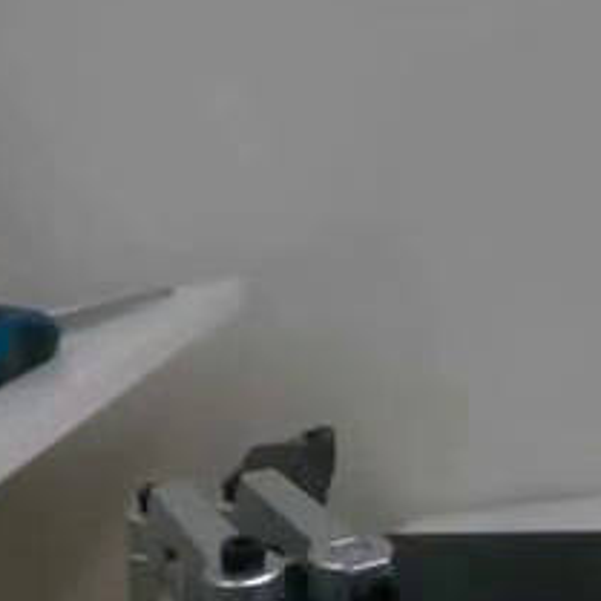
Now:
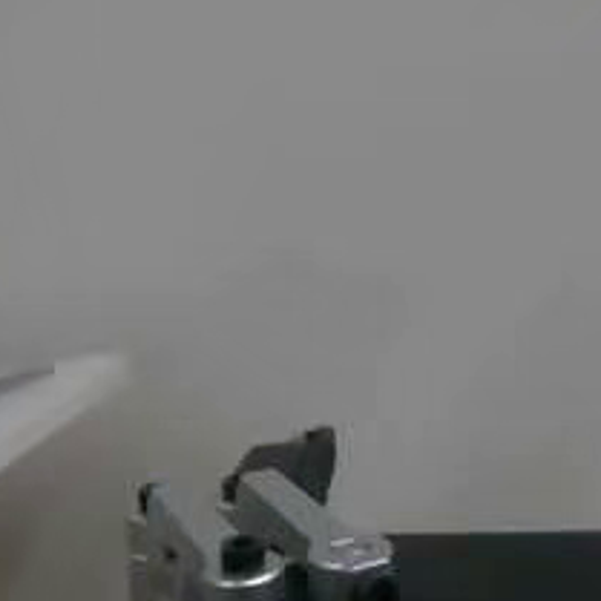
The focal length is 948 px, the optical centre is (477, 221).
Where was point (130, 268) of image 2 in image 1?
[242, 194]
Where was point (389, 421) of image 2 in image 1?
[503, 350]
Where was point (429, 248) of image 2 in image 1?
[546, 172]
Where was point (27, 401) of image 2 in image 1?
[151, 319]
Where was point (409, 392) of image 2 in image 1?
[524, 321]
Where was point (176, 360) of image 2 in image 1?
[288, 287]
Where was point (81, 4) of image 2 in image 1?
out of view
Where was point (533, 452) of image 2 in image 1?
out of view
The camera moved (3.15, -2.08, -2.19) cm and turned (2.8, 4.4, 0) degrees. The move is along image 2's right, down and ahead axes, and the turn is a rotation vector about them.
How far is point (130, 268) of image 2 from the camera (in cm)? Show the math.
In image 1: (242, 194)
Lens distortion: small
Without the rotation = (242, 194) rotated by (-2.8, -4.4, 0) degrees = (163, 240)
Shift in x = 163 - 130 = 33 px
Pixels from centre = 163 - 477 = -314 px
Depth = (focal length × move right - pixels from centre × move ahead) / shift = (948 × 3.15 - (-314) × (-2.19)) / 33 = (2986.2 - 687.66) / 33 = 2298.54 / 33 = 69.7 cm
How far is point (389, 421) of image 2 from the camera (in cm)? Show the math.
In image 1: (503, 350)
Lens distortion: small
Without the rotation = (503, 350) rotated by (-2.8, -4.4, 0) degrees = (430, 398)
Shift in x = 430 - 389 = 41 px
Pixels from centre = 430 - 477 = -47 px
Depth = (focal length × move right - pixels from centre × move ahead) / shift = (948 × 3.15 - (-47) × (-2.19)) / 41 = (2986.2 - 102.93) / 41 = 2883.27 / 41 = 70.3 cm
